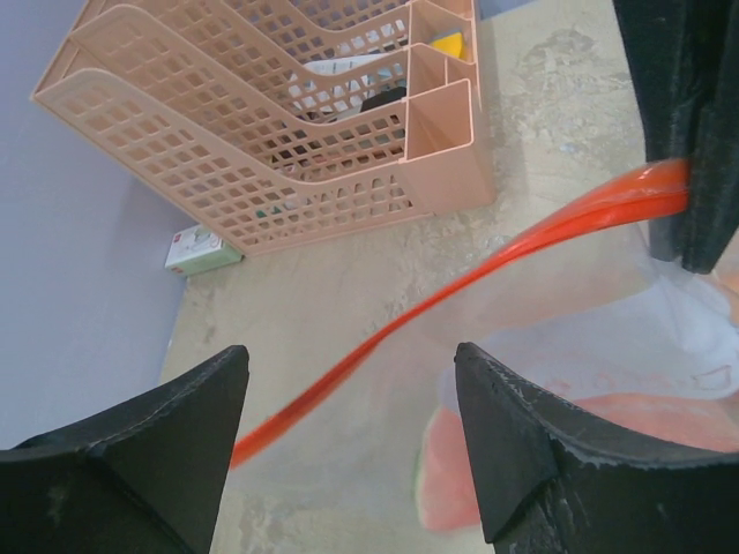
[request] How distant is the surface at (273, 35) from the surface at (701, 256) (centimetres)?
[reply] roughly 58 centimetres
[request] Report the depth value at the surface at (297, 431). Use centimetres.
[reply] roughly 44 centimetres
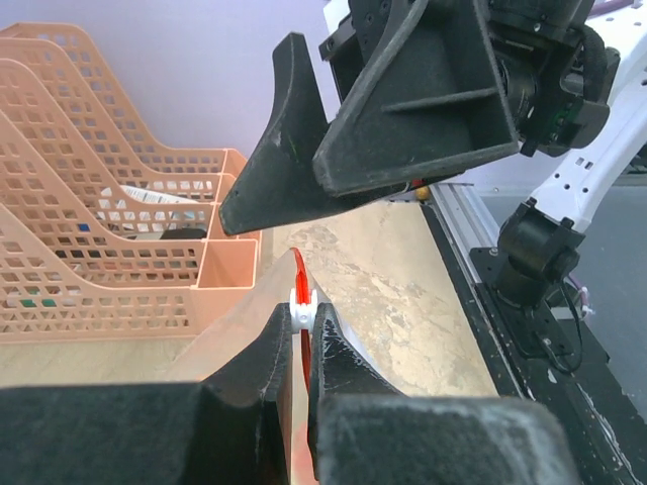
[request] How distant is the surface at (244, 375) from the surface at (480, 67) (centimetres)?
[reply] roughly 13 centimetres
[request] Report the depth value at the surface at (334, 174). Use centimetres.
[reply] roughly 11 centimetres
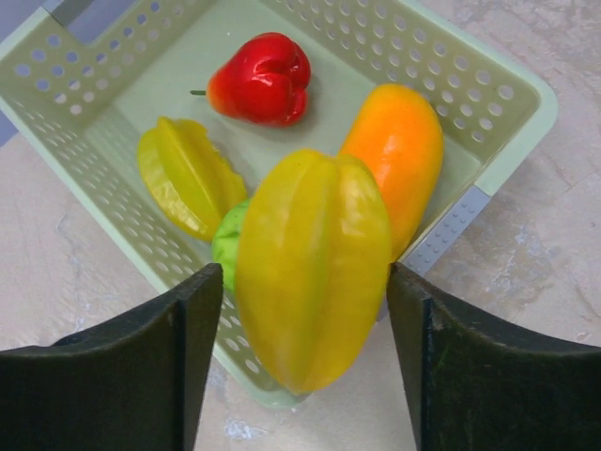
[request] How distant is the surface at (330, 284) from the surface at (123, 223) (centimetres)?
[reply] roughly 15 centimetres
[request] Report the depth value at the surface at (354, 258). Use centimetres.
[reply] roughly 13 centimetres
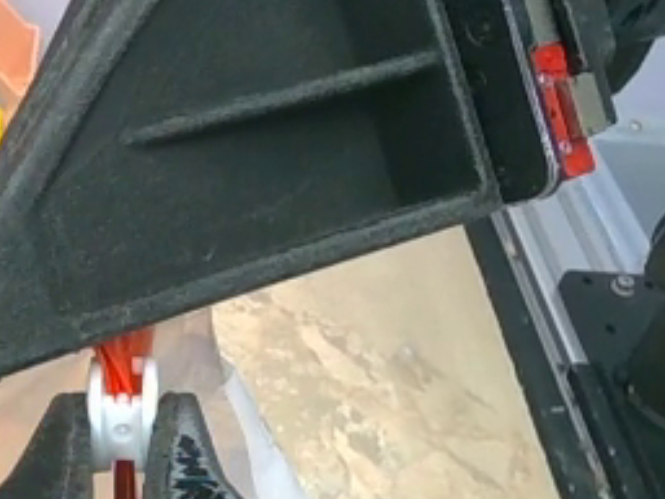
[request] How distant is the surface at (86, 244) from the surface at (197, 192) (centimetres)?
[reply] roughly 2 centimetres
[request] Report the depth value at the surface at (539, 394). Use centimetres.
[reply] roughly 58 centimetres
